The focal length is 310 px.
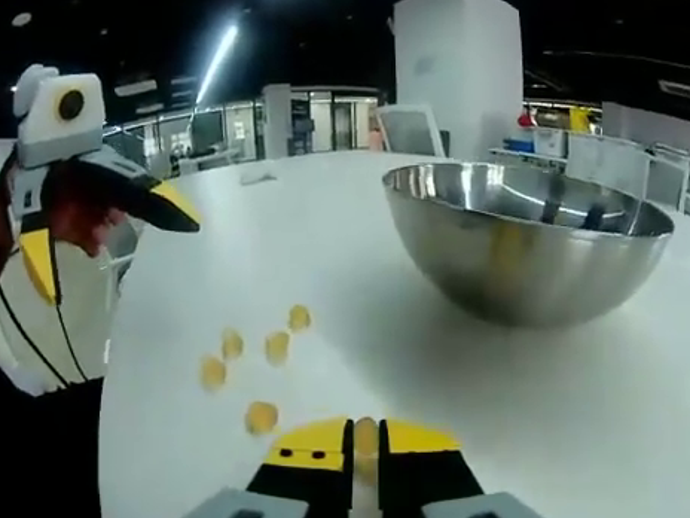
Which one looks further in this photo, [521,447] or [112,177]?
[112,177]

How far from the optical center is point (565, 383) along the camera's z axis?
0.129m

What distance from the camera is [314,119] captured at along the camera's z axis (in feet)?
19.772

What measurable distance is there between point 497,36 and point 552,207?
139.31 inches

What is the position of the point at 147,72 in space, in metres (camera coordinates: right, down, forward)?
(-3.744, -3.487, 4.235)

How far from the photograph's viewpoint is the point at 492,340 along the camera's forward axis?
0.567ft

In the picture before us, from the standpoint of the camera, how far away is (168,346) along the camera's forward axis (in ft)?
0.612

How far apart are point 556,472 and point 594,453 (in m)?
0.023

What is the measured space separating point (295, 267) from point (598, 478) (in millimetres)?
280

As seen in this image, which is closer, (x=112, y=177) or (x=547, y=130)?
(x=112, y=177)

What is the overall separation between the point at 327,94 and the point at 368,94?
0.849 metres

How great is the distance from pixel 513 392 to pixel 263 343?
0.487 feet

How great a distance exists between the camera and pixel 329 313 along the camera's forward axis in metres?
0.216

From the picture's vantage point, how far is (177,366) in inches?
6.57

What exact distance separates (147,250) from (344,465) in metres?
0.418

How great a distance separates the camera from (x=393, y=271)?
0.893ft

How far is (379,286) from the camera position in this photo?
9.80 inches

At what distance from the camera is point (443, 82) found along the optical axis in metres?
2.704

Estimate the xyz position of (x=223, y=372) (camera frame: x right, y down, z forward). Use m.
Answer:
(-0.071, 0.065, 0.163)

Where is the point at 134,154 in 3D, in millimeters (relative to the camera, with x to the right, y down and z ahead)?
(-4639, -2309, 5476)

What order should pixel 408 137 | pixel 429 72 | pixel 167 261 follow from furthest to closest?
pixel 429 72
pixel 408 137
pixel 167 261

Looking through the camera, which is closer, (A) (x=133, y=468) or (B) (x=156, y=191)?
(A) (x=133, y=468)

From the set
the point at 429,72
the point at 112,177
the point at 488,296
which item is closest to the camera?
the point at 488,296
